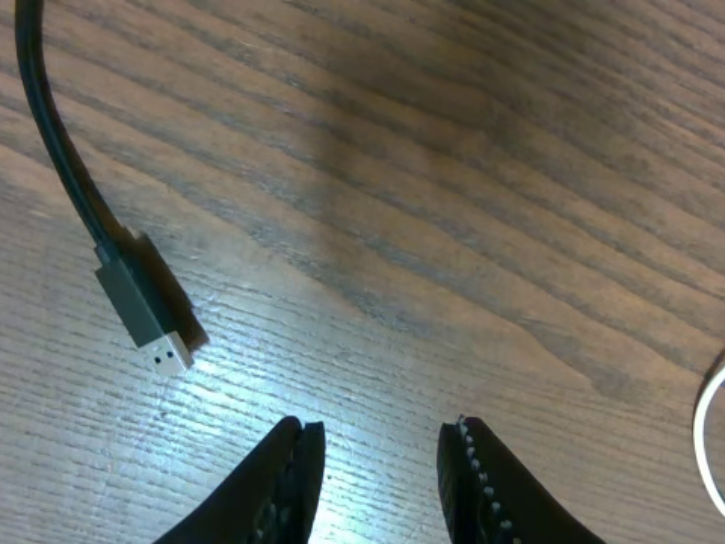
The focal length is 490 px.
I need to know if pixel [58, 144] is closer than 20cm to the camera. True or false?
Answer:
true
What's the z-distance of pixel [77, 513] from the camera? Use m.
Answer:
Somewhere near 0.172m.
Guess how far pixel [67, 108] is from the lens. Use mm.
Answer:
It's about 150mm away.
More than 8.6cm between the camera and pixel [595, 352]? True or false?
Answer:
true
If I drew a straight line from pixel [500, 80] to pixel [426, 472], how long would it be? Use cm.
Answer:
Looks like 13.6cm.
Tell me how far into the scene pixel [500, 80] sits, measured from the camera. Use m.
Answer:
Close to 0.153m.
